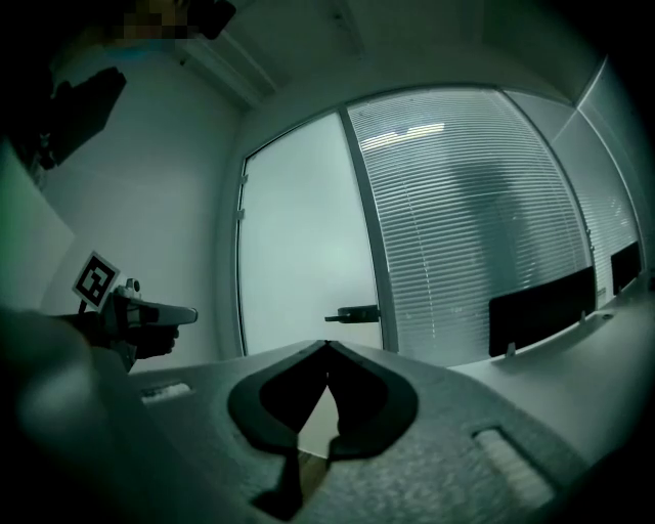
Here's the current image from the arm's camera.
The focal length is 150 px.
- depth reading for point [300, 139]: 0.918 metres
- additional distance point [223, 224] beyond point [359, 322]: 0.464 metres
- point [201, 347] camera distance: 0.839 metres
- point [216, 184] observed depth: 1.128 metres
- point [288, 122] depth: 0.990 metres
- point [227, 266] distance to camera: 1.004 metres
